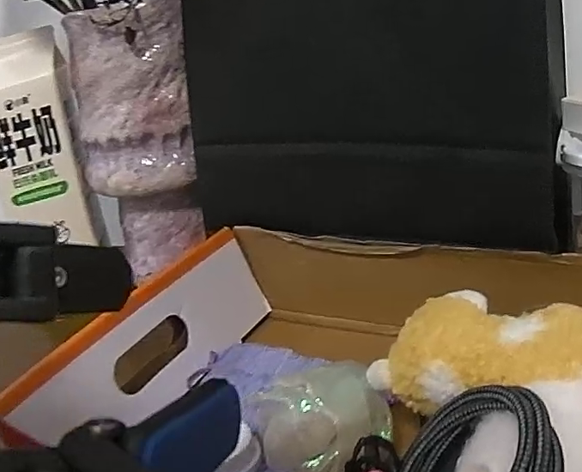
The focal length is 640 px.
Of pixel column 559, row 129 and the yellow-and-white plush toy @ column 526, row 372, the lower depth value goes to the yellow-and-white plush toy @ column 526, row 372.
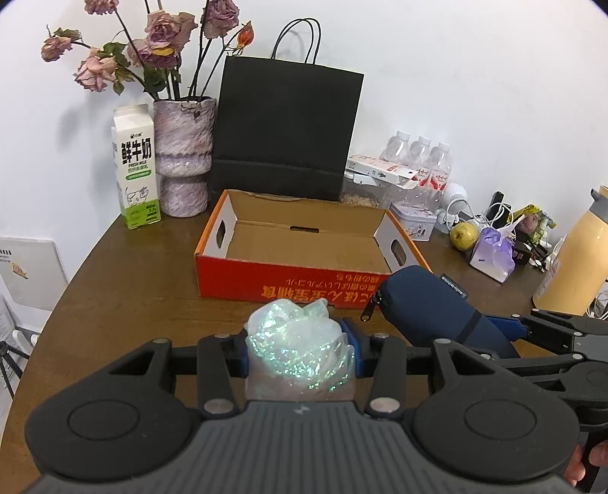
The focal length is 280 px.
Of the open rectangular cardboard box @ column 304, row 243 and the brown wooden table @ column 133, row 288, the lower depth value goes to the brown wooden table.
